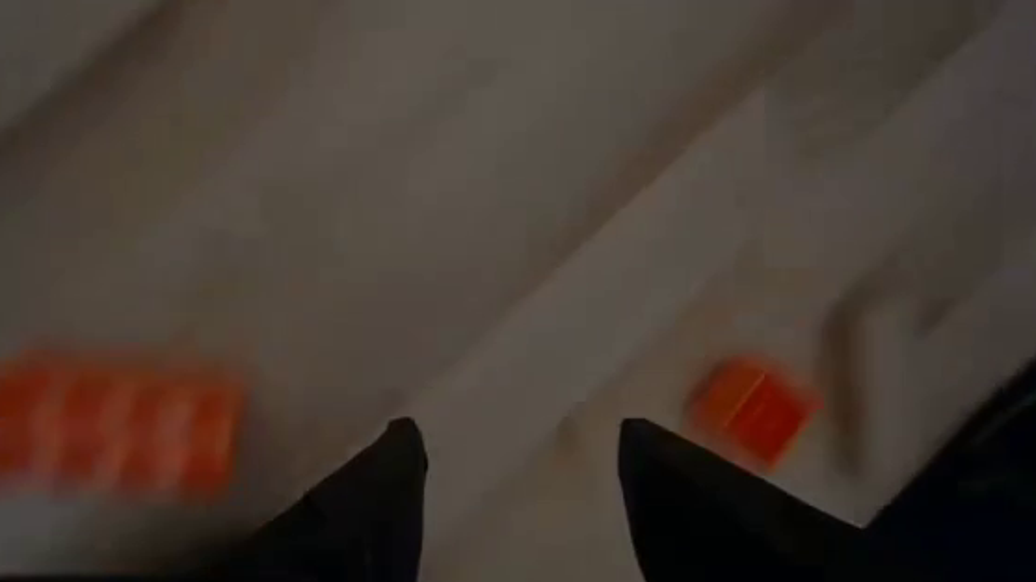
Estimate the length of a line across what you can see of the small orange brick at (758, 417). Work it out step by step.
True size ≈ 3.9 cm
Edges: (706, 378), (791, 442)
Apparent size = √((791 − 706)² + (442 − 378)²) = 106 px
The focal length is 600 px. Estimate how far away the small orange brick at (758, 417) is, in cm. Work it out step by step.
Depth = focal length × true size / apparent size = 600 × 3.9 / 106 = 22.1 cm
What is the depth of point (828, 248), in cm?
24.2
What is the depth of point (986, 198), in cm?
25.7
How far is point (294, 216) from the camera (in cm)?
18.9
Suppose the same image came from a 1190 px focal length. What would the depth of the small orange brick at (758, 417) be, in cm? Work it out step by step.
Depth = focal length × true size / apparent size = 1190 × 3.9 / 106 = 43.8 cm
